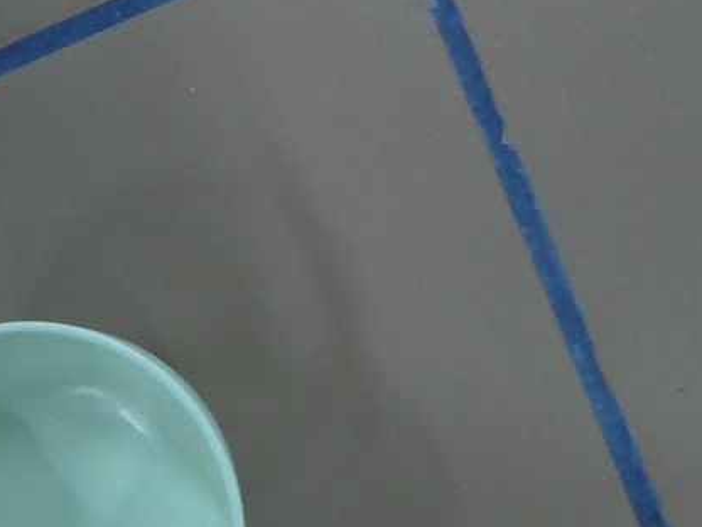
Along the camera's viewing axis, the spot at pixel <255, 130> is 11.6 inches out.
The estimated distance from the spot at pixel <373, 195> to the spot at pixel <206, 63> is 3.2 inches.
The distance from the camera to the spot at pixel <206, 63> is 11.5 inches.
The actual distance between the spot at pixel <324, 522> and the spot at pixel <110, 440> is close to 3.4 inches.
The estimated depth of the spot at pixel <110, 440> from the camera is 11.7 inches.
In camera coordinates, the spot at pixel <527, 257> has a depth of 11.6 inches.
